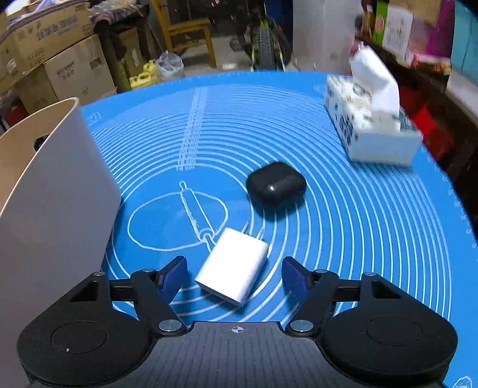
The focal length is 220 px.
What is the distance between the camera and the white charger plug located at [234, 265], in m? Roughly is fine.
0.15 m

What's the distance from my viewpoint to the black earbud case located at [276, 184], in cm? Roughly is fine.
18 cm

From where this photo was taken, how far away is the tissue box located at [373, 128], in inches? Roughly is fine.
7 in

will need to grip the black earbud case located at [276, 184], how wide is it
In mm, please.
47 mm

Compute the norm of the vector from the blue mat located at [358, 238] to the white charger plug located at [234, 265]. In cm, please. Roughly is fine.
11 cm

